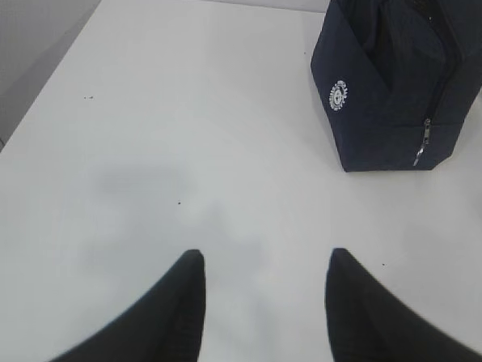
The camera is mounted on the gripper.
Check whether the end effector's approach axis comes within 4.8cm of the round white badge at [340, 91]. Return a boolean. false
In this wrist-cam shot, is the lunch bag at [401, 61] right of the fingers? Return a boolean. true
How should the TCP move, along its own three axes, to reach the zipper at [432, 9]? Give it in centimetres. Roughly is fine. You'd move 14cm to the right, 8cm up and 27cm forward.
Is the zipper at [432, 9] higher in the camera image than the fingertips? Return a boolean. True.
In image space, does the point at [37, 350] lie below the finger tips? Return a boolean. True.
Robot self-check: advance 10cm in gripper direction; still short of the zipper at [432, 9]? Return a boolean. true
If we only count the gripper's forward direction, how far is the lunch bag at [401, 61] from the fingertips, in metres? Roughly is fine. The lunch bag at [401, 61] is 0.24m ahead.
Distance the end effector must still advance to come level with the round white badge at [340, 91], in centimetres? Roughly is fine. That'd be 32cm.
